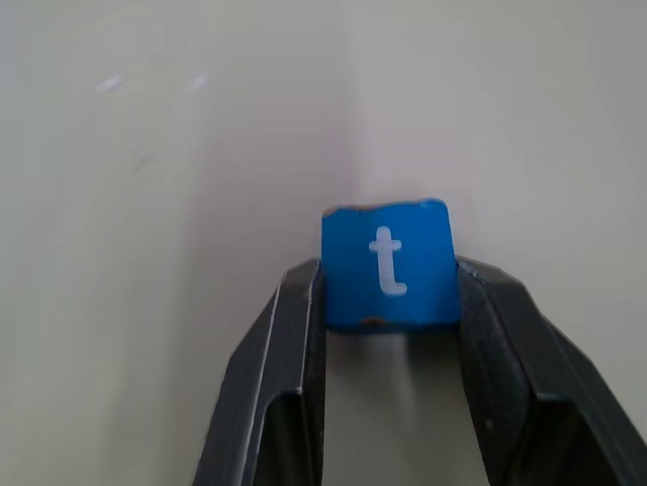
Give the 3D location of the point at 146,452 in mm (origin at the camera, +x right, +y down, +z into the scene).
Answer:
(-42, 51, 96)

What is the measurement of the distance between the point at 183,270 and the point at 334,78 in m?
0.081

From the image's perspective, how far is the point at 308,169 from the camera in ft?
0.403

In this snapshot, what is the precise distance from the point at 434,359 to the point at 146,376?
2.89 inches

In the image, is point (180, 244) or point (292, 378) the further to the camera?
point (180, 244)

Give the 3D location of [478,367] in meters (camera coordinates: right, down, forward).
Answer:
(0.031, 0.024, 0.076)

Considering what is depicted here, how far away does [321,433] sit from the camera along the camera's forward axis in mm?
75

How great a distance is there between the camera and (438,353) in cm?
9.5

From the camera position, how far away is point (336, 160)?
0.123 m

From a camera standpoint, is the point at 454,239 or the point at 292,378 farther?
the point at 454,239

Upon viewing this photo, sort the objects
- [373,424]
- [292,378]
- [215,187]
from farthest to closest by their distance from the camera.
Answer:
[215,187], [373,424], [292,378]

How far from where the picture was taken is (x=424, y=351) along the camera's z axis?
9.6cm

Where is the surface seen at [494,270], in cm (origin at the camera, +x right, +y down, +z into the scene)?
(3.7, 0.6, 8.3)

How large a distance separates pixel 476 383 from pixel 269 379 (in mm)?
41

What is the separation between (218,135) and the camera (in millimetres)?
133

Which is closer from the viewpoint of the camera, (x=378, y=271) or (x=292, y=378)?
(x=292, y=378)

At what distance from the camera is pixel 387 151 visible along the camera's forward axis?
0.396ft

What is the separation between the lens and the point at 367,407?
9.1cm

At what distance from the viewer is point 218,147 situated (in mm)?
131

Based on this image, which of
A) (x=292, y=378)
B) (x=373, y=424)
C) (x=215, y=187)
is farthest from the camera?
(x=215, y=187)

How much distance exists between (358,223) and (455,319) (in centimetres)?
3.2
